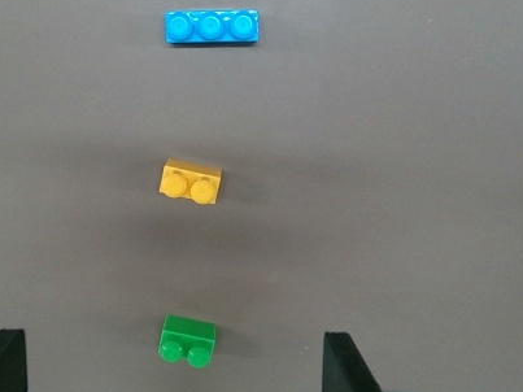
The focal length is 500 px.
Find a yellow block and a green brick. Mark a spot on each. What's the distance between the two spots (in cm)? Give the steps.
Yellow block: at (186, 179), depth ≈ 54.1 cm
Green brick: at (188, 338), depth ≈ 58.1 cm
Difference in the image plane ≈ 18.5 cm
Depth difference = 58.1 - 54.1 = 4.0 cm
Distance = √(difference in the image plane² + depth difference²) = √(18.5² + 4.0²) = 18.9 cm
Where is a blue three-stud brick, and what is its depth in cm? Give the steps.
Pixel: (186, 26)
Edges: (166, 26), (258, 26)
Size in the image = 258 - 166 = 92 px
True size ≈ 9.1 cm
Distance = focal length × true size / size in the image = 500 × 9.1 / 92 = 49.5 cm
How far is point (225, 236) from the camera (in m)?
0.594
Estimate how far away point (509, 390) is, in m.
0.626
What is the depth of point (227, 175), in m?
0.579
